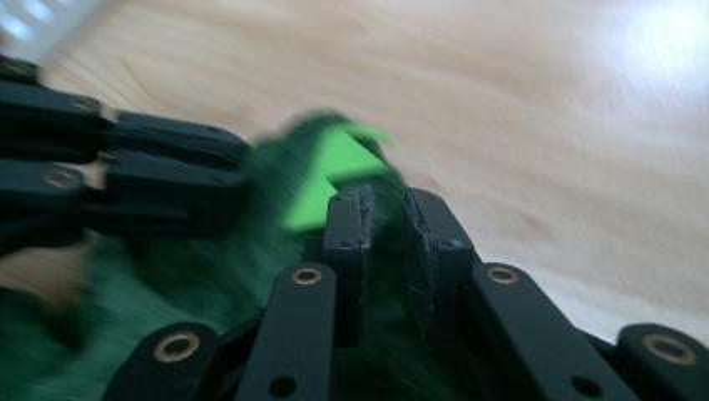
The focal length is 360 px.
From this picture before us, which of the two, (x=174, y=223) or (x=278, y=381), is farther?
(x=174, y=223)

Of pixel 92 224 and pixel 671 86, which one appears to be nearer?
pixel 92 224

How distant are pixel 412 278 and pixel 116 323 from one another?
80mm

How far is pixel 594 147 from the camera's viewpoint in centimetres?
12.2

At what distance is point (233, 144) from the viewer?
0.10m

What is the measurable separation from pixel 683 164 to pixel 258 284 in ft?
0.44

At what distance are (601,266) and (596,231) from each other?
1.1 centimetres

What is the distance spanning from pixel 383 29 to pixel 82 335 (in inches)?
6.28

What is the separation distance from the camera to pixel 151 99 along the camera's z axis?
0.18 m

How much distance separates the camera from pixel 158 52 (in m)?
0.19

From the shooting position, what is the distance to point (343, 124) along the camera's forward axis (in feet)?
0.33

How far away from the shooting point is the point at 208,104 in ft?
0.55

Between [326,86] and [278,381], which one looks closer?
[278,381]

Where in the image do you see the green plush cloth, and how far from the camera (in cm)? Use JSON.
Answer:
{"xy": [169, 308], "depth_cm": 9.8}

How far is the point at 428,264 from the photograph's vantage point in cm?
7.6

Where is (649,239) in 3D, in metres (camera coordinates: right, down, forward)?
(0.088, 0.012, 0.107)

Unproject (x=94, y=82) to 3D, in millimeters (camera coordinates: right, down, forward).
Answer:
(-140, -63, 194)

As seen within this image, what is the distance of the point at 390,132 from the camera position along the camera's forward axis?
14.1 cm
